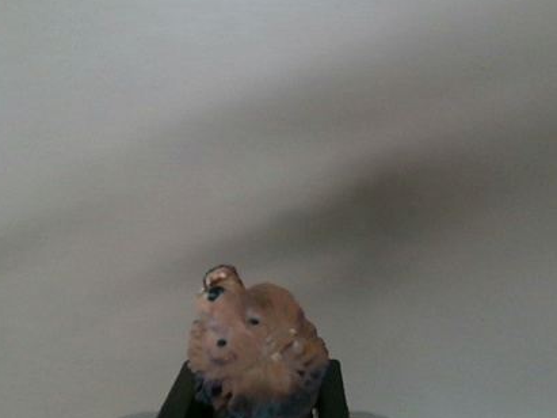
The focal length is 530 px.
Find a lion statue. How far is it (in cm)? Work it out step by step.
Location: (255, 356)
Opposite edges: (198, 388), (319, 388)
Apparent size = 319 - 198 = 121 px
Physical size ≈ 3.1 cm
Depth = focal length · physical size / apparent size = 530 · 3.1 / 121 = 13.6 cm
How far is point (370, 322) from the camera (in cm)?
35.1
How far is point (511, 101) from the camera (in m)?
0.30
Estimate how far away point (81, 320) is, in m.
0.36
